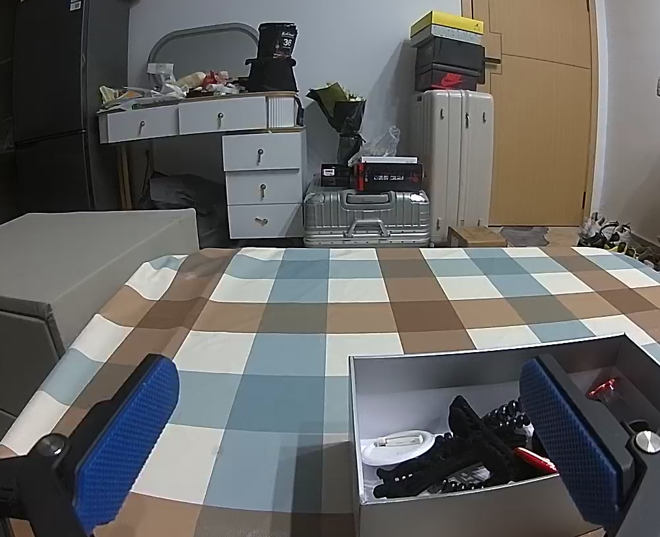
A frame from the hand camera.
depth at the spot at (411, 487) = 18 centimetres
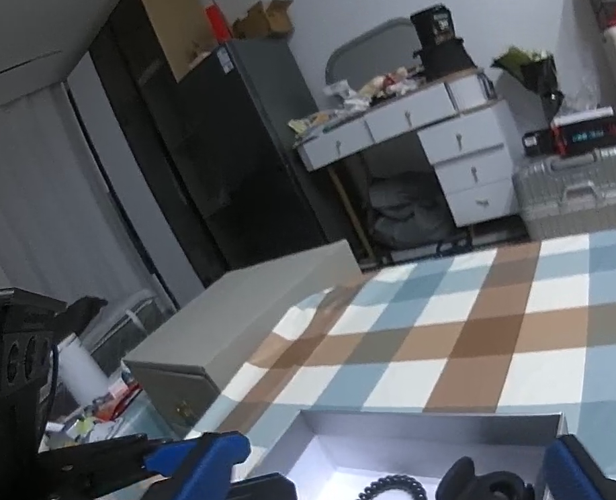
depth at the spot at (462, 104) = 151 centimetres
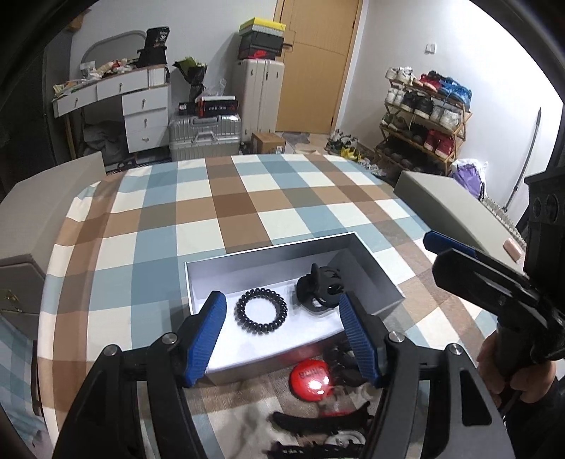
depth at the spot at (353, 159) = 153 centimetres
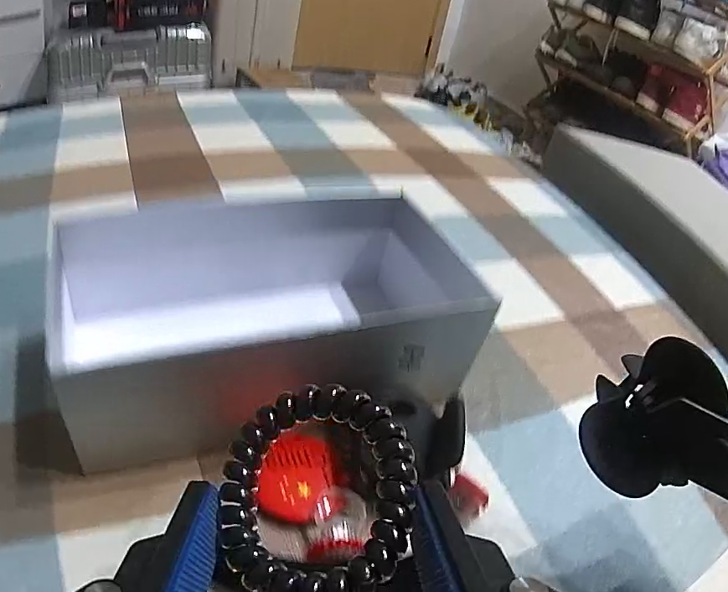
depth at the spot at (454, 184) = 46 centimetres
